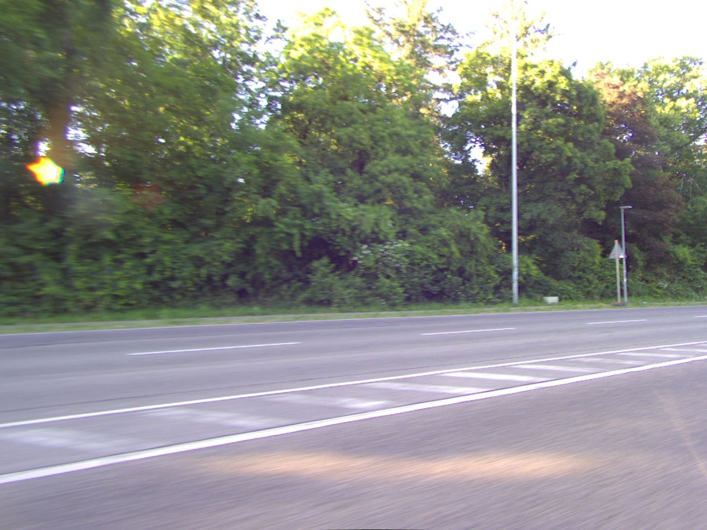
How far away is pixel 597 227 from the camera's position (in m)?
29.8

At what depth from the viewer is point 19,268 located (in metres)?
14.1

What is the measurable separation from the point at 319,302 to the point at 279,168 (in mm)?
5410

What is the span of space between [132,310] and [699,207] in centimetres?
3605

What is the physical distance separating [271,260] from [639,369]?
1349 cm

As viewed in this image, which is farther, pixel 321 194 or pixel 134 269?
pixel 321 194

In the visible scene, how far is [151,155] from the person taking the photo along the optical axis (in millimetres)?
16926

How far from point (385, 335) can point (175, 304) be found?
9.34 m

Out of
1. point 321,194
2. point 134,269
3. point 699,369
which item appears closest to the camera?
point 699,369

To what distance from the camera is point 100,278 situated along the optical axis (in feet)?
47.7

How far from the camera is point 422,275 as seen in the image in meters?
20.3

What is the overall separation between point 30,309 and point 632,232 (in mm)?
32934

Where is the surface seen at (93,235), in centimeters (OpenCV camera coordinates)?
(-893, -97, 1548)

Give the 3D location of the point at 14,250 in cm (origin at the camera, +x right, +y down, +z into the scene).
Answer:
(-1026, -42, 1379)

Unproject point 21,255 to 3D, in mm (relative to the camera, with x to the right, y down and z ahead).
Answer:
(-9809, -259, 13454)

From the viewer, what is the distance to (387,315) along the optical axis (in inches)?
516

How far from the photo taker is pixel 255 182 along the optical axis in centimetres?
1724

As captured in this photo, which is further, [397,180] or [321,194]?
[397,180]

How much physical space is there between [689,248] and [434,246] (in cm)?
2134

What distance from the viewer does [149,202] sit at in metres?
16.2

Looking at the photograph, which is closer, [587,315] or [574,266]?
[587,315]

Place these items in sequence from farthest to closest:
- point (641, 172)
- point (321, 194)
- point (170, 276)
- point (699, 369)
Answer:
point (641, 172) → point (321, 194) → point (170, 276) → point (699, 369)

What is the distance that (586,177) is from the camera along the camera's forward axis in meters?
22.6
